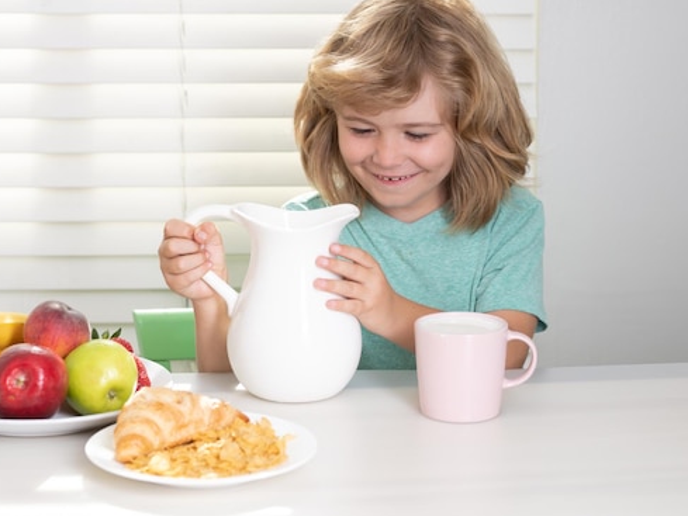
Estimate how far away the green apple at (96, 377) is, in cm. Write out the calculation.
Opposite edges: (100, 339), (100, 414)
Real size ≈ 7.4 cm
Size in pixels = 414 - 339 = 75 px
Focal length ≈ 1900 px
Distance from the camera = focal length * real size / size in pixels = 1900 * 7.4 / 75 = 187.5 cm
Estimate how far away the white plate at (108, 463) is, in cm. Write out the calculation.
Opposite edges: (89, 461), (317, 441)
Real size ≈ 20.9 cm
Size in pixels = sqrt((317 - 89)^2 + (461 - 441)^2) = 229 px
Distance from the camera = focal length * real size / size in pixels = 1900 * 20.9 / 229 = 173.4 cm
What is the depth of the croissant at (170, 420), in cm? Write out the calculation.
Opposite edges: (115, 457), (242, 413)
Real size ≈ 12.5 cm
Size in pixels = sqrt((242 - 115)^2 + (457 - 413)^2) = 134 px
Distance from the camera = focal length * real size / size in pixels = 1900 * 12.5 / 134 = 177.2 cm
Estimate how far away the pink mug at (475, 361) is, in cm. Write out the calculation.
Opposite edges: (415, 364), (537, 364)
Real size ≈ 12.1 cm
Size in pixels = 537 - 415 = 122 px
Distance from the camera = focal length * real size / size in pixels = 1900 * 12.1 / 122 = 188.4 cm
